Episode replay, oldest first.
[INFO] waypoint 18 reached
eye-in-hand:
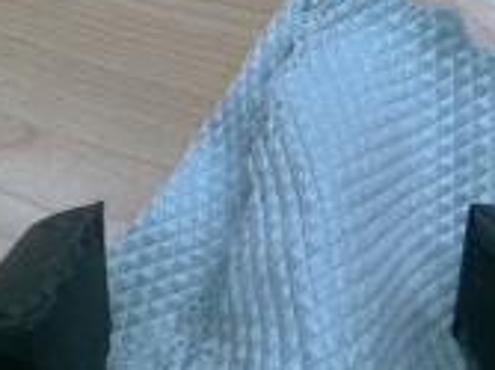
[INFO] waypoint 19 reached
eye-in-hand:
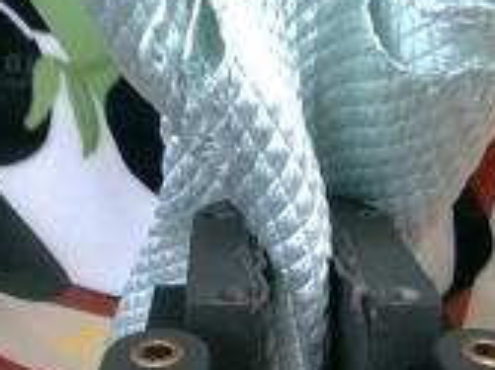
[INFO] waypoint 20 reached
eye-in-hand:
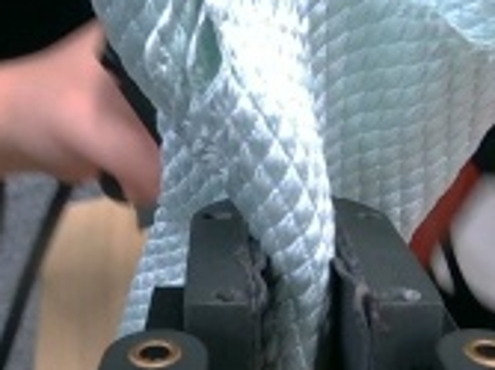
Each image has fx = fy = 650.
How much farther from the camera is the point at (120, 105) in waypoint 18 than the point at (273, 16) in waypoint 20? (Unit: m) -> 0.049 m
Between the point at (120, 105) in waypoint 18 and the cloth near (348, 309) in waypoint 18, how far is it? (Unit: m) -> 0.072 m
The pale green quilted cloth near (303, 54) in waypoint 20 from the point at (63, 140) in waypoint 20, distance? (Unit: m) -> 0.173 m
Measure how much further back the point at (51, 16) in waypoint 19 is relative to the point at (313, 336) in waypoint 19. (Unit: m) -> 0.025 m
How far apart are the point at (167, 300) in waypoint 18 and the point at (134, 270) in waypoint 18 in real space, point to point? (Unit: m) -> 0.007 m
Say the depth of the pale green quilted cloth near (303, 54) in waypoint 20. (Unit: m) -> 0.088 m
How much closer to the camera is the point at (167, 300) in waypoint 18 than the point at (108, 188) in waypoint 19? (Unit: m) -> 0.029 m
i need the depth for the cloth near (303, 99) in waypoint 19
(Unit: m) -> 0.087 m
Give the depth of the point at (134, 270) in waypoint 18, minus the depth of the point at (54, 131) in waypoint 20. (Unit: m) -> -0.148 m
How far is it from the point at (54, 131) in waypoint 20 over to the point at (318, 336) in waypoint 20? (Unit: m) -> 0.183 m
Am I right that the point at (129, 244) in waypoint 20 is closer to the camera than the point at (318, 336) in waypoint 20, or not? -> no
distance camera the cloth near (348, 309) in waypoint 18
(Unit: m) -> 0.084 m
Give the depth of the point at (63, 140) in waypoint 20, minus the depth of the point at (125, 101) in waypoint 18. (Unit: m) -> 0.109 m
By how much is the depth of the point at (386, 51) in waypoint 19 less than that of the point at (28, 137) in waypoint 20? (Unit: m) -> 0.179 m
